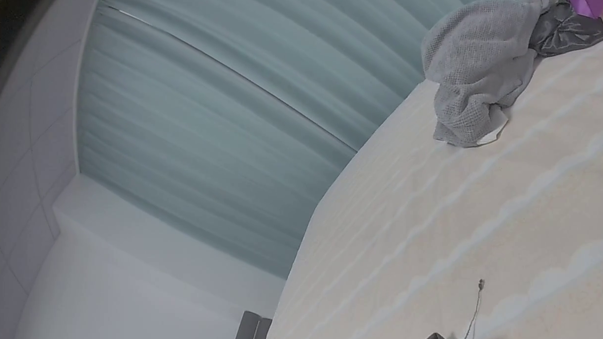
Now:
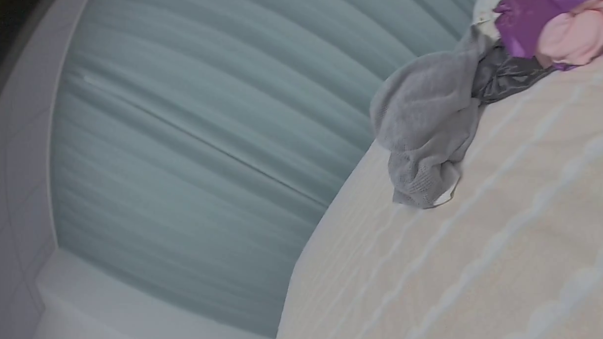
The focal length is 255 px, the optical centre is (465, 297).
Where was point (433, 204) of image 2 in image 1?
[476, 143]
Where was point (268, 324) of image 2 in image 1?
[282, 265]
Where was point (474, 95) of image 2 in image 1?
[532, 46]
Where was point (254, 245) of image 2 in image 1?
[279, 183]
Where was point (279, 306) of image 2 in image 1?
[296, 247]
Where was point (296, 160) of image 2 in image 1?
[331, 101]
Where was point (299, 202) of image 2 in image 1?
[331, 145]
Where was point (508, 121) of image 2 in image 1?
[566, 73]
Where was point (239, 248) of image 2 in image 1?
[263, 184]
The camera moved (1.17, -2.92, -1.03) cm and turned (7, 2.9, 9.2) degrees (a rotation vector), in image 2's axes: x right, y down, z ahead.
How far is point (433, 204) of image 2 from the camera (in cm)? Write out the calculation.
Same point in image 1: (476, 143)
Lens distortion: too large to triangulate
Depth ≈ 29.0 cm
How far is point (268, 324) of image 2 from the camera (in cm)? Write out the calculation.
Same point in image 1: (282, 265)
Lens distortion: too large to triangulate
Depth ≈ 201.1 cm
